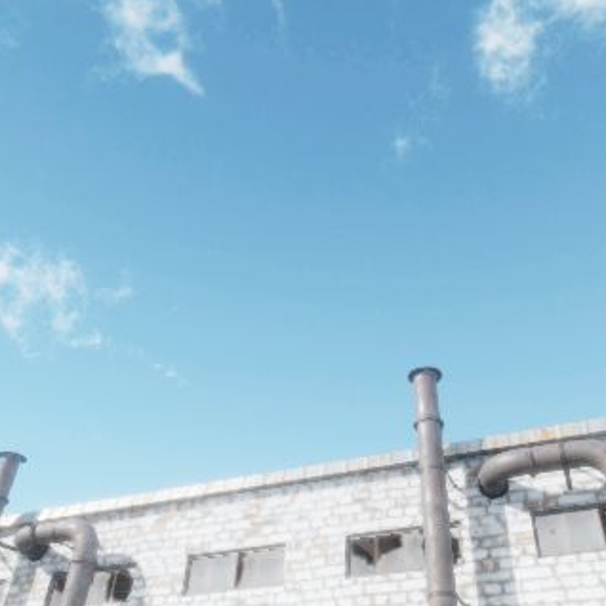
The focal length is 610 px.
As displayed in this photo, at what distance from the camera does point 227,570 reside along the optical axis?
2250cm

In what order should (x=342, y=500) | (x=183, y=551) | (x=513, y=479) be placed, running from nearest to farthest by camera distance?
(x=513, y=479), (x=342, y=500), (x=183, y=551)

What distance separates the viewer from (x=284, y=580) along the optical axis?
47.8 ft

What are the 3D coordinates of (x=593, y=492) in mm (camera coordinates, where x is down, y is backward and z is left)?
(4300, -12727, -6535)

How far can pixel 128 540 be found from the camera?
1731 cm

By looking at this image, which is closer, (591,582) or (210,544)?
(591,582)

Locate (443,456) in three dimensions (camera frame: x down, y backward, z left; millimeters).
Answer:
(3674, -13754, -3343)

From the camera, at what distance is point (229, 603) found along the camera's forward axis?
1481 cm

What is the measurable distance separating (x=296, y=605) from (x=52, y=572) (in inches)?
312

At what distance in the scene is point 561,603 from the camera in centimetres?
1166

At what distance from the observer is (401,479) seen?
14919 mm

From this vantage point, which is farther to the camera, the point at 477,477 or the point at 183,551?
the point at 183,551

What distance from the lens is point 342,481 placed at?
15.6m

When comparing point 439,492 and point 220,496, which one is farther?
point 220,496

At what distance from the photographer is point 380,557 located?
19.1m

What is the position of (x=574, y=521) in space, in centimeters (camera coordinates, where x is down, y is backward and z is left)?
(710, -1829, -878)

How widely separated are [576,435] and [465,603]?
14.9 ft

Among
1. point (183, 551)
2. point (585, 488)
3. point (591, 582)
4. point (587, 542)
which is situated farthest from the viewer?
point (587, 542)

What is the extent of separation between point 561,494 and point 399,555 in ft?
29.8

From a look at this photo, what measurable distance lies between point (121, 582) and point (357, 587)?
46.5 ft

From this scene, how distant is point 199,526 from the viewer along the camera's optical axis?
16.6 m

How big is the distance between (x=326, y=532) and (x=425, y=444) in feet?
11.5

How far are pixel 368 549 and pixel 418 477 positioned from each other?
17.2 feet
